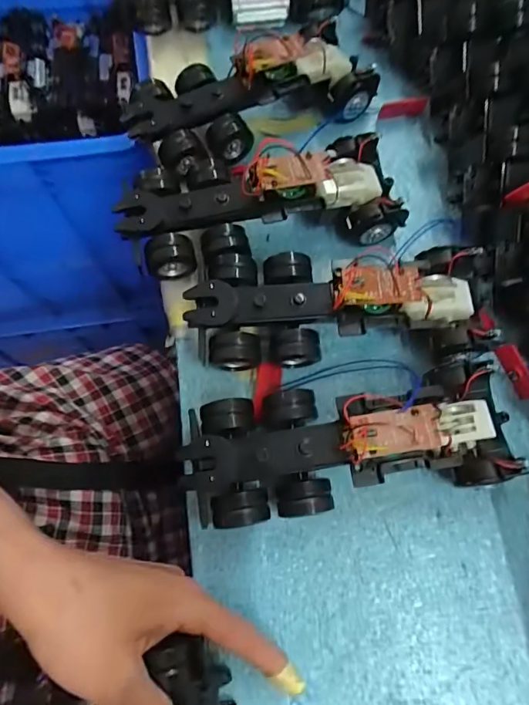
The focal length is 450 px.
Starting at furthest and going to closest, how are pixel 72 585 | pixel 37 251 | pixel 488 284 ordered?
pixel 37 251
pixel 488 284
pixel 72 585

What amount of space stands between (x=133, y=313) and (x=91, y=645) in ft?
1.73

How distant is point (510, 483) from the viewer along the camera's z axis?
284 mm

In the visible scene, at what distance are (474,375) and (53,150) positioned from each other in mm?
365

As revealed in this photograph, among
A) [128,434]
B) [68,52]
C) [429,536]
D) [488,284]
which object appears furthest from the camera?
[68,52]

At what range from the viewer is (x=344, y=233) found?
1.077 feet

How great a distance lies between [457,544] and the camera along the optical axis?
0.27 metres

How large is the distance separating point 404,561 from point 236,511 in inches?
4.29

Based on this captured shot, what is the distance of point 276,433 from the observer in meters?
0.26

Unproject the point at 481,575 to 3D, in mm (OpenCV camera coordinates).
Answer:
(129, 133, 269)

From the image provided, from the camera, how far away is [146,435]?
0.45 metres

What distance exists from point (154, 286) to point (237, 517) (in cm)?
41.7

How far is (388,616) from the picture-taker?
0.26 metres

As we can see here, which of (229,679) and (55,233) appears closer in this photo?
(229,679)

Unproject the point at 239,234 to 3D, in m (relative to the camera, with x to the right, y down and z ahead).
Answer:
(-0.017, -0.078, 0.299)

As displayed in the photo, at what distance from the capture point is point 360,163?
31.3cm

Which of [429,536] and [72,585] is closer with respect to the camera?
[72,585]

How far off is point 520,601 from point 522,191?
0.26 metres

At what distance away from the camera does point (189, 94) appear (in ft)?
1.08

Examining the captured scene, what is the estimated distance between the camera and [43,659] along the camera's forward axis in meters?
0.20

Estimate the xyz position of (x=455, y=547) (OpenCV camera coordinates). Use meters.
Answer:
(0.116, 0.118, 0.273)

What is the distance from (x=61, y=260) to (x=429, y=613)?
1.639 feet

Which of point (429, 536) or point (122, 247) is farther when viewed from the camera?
point (122, 247)
